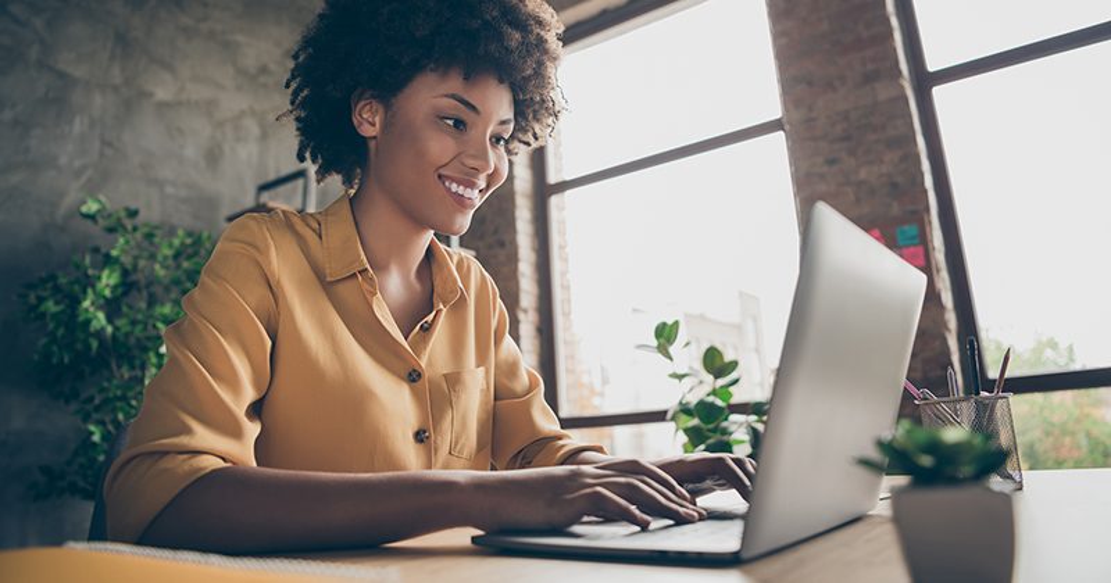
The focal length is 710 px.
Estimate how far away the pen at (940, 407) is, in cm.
103.5
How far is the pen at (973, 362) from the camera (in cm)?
108.0
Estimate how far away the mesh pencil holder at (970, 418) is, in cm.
102.3
